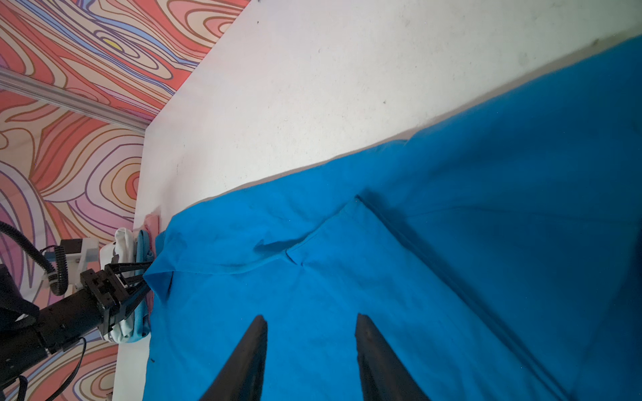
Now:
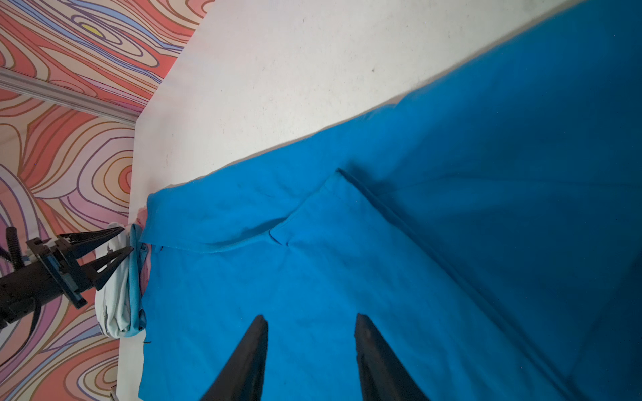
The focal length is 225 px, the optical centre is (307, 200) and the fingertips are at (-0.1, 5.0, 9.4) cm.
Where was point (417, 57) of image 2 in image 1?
[425, 94]
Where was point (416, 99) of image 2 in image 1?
[424, 138]
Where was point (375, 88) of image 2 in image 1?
[386, 119]
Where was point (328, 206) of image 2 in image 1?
[345, 229]
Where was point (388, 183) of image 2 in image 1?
[398, 211]
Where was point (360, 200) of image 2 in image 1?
[377, 225]
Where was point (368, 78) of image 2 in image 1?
[380, 109]
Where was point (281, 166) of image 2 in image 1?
[296, 190]
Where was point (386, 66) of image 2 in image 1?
[396, 100]
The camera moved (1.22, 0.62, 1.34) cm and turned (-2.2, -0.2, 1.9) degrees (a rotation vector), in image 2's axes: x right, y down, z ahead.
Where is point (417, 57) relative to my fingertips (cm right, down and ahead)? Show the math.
Match in image 1: (425, 94)
Lens distortion: small
Without the rotation = (425, 94) rotated by (2.2, 0.2, -1.9) degrees = (425, 79)
Shift in y = 79 - 57 = 22 px
Pixels from centre = 79 - 200 = -121 px
Depth = (focal length * move down - pixels from centre * move ahead) / shift = (225 * 0.62 - (-121) * 1.34) / 22 = (139.5 - (-162.14)) / 22 = 301.64 / 22 = 13.7 cm
Right of the camera: about 6.7 cm
Down from the camera: about -8.2 cm
From the fingertips = (right, down, depth) - fingertips = (6.7, -8.2, 13.7) - (-0.1, 5.0, 9.4) = (6.8, -13.2, 4.3) cm
Would closing now pinch that exact spot? no
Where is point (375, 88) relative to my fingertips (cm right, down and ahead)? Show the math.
Match in image 1: (386, 119)
Lens distortion: small, but non-square pixels can throw off triangulation
Depth: about 16.1 cm
Right of the camera: about 4.8 cm
Down from the camera: about -7.5 cm
From the fingertips = (right, down, depth) - fingertips = (4.8, -7.5, 16.1) - (-0.1, 5.0, 9.4) = (4.9, -12.5, 6.7) cm
Would closing now pinch that exact spot? no
